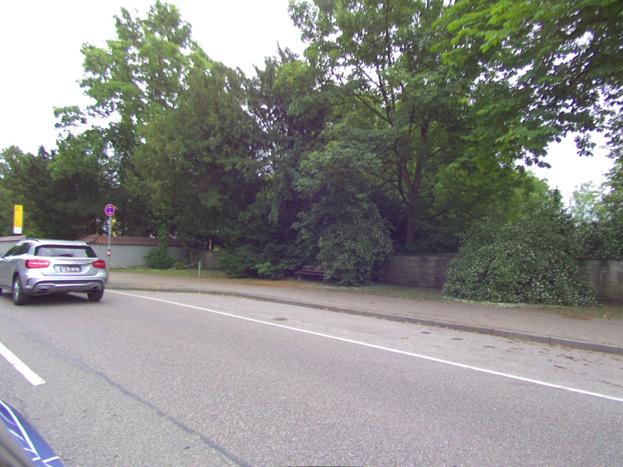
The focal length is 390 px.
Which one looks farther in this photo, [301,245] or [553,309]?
[301,245]

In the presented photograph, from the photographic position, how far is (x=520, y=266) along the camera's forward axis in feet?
34.3

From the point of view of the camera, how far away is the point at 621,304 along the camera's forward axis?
34.4ft

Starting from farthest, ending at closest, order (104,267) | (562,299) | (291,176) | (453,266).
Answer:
(291,176)
(453,266)
(562,299)
(104,267)

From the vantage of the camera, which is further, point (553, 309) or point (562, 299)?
point (562, 299)

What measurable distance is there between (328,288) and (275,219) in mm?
3336

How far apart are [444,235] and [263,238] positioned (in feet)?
26.0

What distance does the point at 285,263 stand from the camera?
1758cm

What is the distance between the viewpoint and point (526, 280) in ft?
34.0

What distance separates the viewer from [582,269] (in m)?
11.2

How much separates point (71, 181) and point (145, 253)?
5.89 meters

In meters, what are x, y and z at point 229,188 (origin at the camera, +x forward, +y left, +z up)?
(18.09, 3.75, 2.00)

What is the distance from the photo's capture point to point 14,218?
4045cm

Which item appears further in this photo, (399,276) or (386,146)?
(399,276)

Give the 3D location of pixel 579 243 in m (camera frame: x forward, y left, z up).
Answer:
(10.43, -7.41, -0.27)

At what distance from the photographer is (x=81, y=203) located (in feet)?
77.0

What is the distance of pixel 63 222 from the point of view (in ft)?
80.8

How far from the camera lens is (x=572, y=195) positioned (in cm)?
7490

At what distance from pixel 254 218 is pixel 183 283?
4.17 meters

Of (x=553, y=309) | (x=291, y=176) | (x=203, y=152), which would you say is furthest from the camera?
(x=203, y=152)

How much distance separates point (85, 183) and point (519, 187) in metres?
25.0

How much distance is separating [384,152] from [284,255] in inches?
359

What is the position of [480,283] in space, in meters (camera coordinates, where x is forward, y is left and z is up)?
(11.13, -4.94, -1.42)
